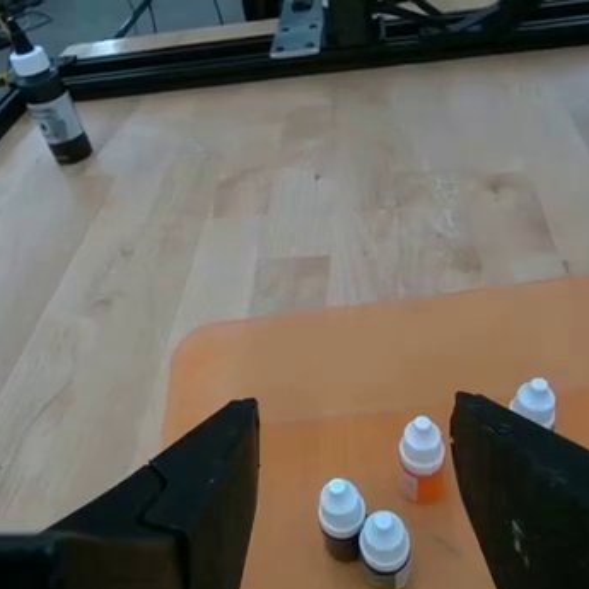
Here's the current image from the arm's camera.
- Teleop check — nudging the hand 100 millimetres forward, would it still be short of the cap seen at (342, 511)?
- No.
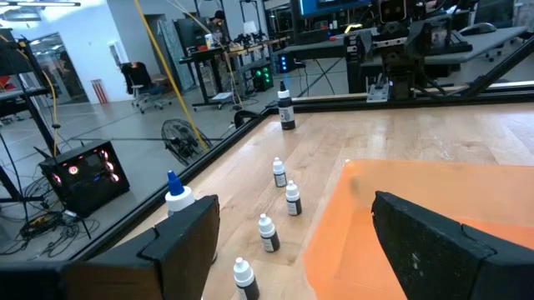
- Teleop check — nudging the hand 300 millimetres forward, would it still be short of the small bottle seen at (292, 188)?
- No.
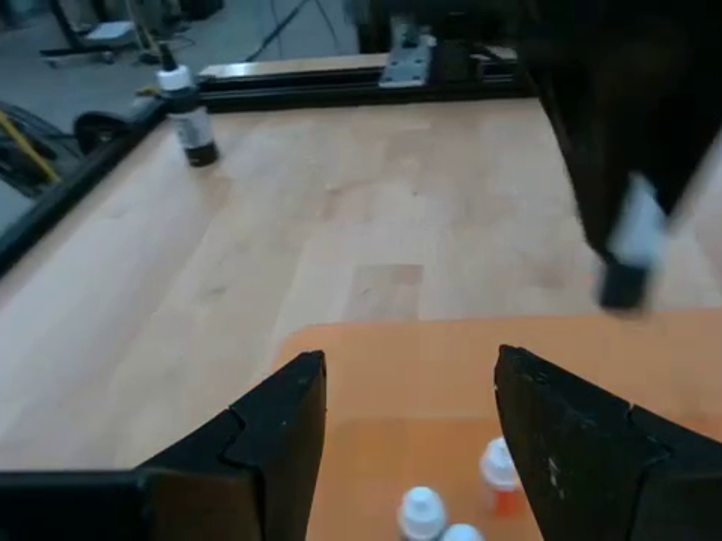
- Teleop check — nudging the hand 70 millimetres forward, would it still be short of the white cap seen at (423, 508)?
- No.
